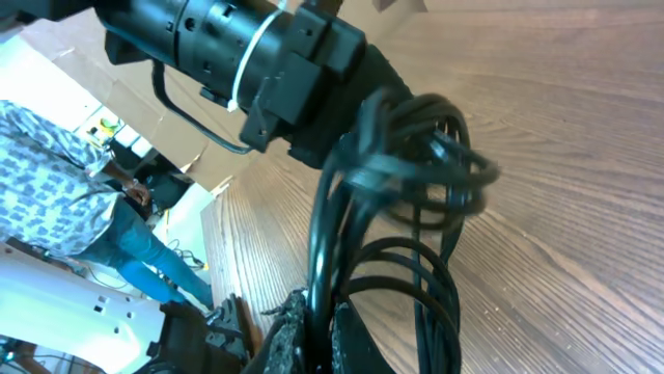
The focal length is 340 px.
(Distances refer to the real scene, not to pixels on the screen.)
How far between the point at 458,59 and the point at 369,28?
34.7cm

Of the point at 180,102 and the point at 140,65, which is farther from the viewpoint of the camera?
the point at 180,102

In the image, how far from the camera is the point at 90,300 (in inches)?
12.59

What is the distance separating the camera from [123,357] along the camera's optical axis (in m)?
0.33

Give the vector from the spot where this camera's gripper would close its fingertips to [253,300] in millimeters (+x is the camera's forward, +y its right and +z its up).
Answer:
(461, -125, -156)

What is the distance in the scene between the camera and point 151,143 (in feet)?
2.62

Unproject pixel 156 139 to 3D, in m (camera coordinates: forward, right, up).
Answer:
(0.798, -0.412, 0.108)

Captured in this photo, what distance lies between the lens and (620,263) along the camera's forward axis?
0.30 m

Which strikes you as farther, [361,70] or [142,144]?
[142,144]

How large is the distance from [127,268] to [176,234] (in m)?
1.14

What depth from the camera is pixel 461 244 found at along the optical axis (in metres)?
0.41

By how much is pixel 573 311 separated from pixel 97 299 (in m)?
0.45

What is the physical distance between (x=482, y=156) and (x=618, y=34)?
25.6 centimetres

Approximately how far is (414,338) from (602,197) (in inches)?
9.69

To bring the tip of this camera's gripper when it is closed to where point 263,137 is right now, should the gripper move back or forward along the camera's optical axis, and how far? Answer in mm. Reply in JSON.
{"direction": "forward", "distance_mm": 49}

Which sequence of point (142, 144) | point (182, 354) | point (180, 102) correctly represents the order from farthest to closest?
point (142, 144)
point (180, 102)
point (182, 354)

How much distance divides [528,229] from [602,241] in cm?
6.5

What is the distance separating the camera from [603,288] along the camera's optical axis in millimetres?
299

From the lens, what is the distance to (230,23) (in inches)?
6.12

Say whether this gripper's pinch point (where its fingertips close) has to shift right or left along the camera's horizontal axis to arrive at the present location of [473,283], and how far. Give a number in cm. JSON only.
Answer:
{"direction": "right", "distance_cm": 15.9}

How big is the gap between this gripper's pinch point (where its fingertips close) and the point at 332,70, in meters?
0.09

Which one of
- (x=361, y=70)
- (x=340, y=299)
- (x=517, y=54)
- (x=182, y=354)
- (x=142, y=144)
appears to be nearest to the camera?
(x=340, y=299)

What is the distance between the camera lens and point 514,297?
33.6 cm

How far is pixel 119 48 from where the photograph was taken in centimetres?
18.3

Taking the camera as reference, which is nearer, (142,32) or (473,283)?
(142,32)

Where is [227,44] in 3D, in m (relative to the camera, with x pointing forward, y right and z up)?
(0.157, -0.048, 0.066)

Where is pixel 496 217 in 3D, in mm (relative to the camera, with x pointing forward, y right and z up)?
(401, 200, -39)
